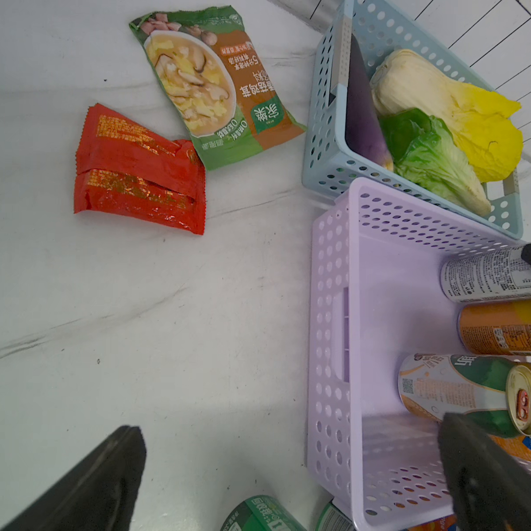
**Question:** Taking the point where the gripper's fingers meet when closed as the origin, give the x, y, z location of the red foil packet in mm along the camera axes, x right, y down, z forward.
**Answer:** (-102, -120, 139)

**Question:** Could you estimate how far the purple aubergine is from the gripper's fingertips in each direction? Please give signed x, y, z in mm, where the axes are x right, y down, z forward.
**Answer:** (99, -178, 220)

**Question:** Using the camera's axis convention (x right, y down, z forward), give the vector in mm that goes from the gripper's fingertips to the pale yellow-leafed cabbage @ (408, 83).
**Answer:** (159, -246, 247)

